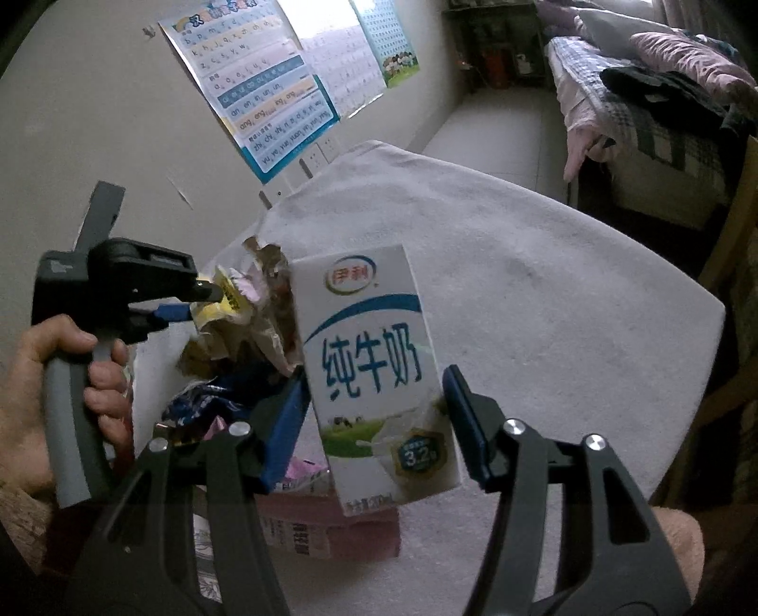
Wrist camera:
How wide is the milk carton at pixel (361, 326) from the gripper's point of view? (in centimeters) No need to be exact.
4 cm
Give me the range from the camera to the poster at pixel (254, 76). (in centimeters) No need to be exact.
56 cm
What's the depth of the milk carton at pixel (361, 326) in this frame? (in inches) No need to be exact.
4 in
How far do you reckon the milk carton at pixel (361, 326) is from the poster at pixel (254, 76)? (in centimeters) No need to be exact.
82 cm
